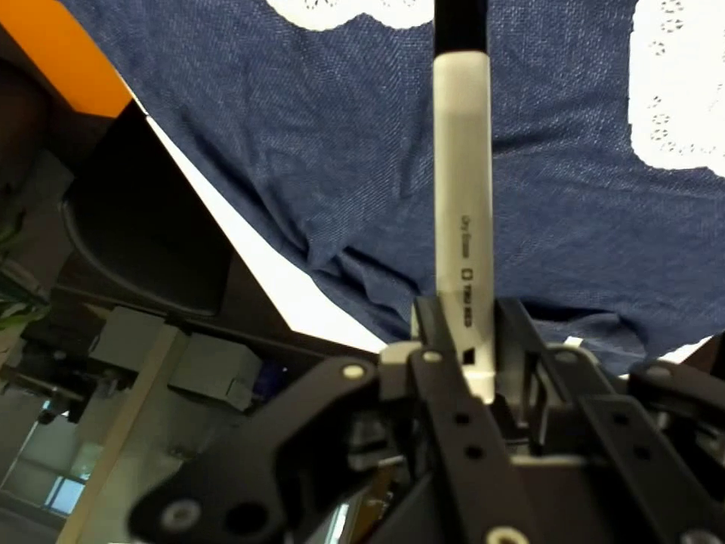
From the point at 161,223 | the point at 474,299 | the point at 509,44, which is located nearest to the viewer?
the point at 474,299

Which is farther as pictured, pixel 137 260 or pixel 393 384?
pixel 137 260

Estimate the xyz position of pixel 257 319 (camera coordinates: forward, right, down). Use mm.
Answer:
(3809, -719, 324)

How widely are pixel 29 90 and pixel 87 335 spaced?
2977 mm

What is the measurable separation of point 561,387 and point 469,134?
8.2 centimetres

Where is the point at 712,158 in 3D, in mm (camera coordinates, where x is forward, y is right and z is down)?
(469, 296, -96)

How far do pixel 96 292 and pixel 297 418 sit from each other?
4.48 m

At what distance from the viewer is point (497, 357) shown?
16.4 centimetres

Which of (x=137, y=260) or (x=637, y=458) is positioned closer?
(x=637, y=458)

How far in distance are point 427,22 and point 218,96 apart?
0.885 ft

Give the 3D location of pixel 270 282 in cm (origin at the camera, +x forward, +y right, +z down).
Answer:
(108.1, -17.9, 2.1)

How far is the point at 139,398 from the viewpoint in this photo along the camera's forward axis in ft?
12.73

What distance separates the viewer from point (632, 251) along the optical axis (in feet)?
2.02

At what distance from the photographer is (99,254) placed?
1.00 metres

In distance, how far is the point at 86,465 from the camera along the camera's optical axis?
14.521 ft

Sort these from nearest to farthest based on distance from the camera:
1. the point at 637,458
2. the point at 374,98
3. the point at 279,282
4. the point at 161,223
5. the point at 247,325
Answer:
1. the point at 637,458
2. the point at 374,98
3. the point at 279,282
4. the point at 161,223
5. the point at 247,325

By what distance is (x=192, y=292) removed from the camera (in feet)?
4.01

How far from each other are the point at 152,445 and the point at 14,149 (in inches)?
100.70

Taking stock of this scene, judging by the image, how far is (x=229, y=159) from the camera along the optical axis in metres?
0.71

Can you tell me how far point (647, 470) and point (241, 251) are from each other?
940mm

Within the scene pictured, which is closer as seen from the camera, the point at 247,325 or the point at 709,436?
the point at 709,436

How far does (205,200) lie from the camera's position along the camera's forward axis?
846 millimetres

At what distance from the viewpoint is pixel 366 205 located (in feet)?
2.30
